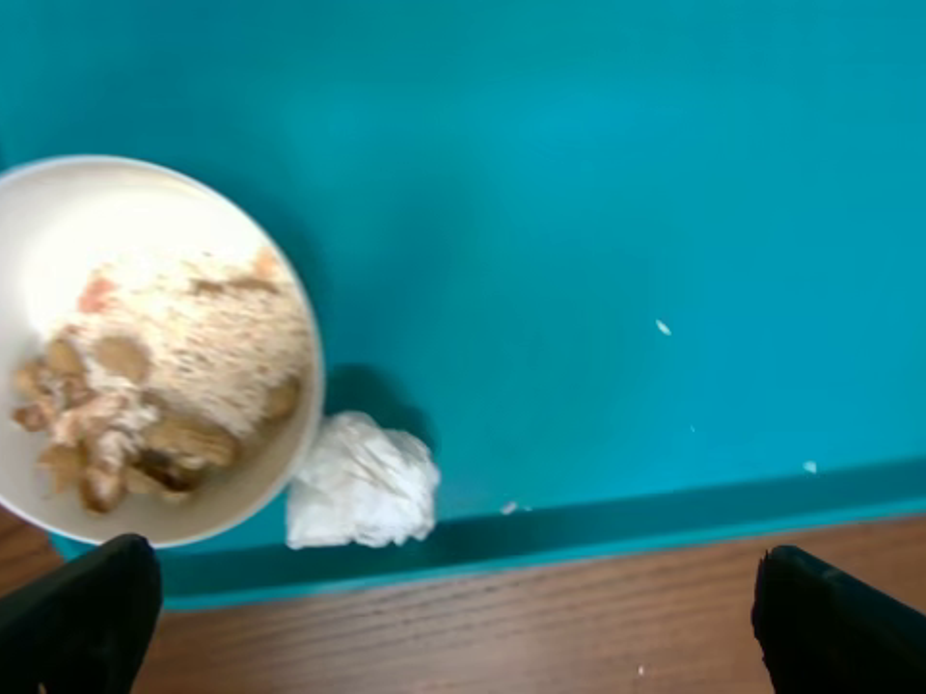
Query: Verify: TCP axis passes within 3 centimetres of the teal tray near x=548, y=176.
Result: No.
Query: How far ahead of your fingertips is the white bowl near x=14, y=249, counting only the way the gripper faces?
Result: 11.7 centimetres.
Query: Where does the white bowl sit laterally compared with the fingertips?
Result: Left by 13.9 centimetres.
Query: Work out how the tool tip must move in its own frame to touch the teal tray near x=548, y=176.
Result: Right by 3.2 centimetres / up by 3.0 centimetres / forward by 15.7 centimetres.
